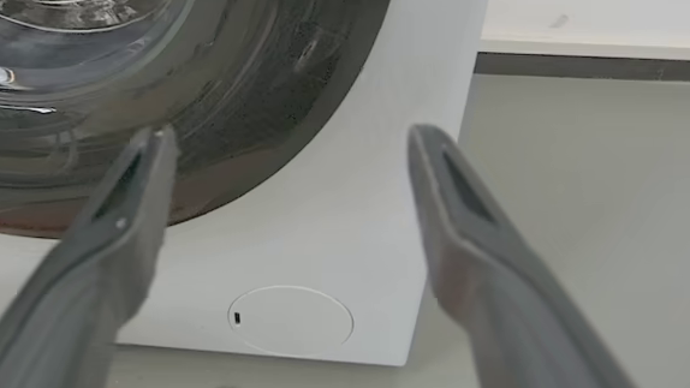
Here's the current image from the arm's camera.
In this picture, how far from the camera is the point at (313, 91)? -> Roughly 33.6 centimeters from the viewpoint.
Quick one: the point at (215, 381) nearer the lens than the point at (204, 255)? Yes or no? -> no
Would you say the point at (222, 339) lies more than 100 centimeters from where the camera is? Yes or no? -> no
